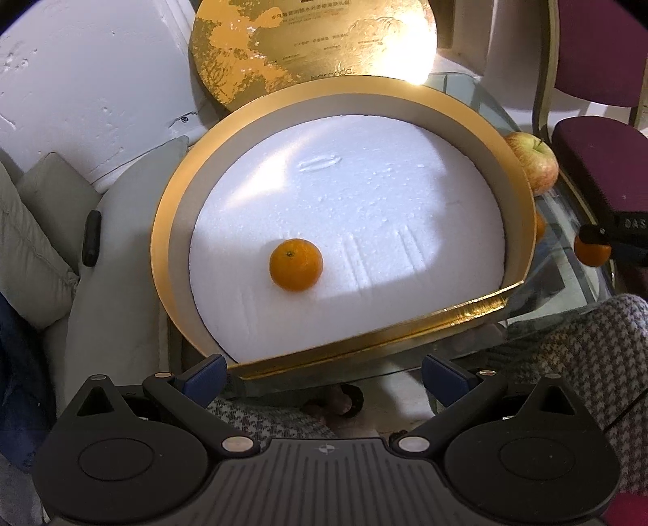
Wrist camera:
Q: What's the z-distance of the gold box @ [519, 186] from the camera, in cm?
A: 22.8
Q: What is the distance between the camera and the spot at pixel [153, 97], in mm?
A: 377
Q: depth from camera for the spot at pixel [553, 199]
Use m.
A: 0.321
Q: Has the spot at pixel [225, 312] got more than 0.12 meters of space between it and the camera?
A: yes
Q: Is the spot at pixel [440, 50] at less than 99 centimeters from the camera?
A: yes
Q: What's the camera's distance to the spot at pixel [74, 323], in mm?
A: 349
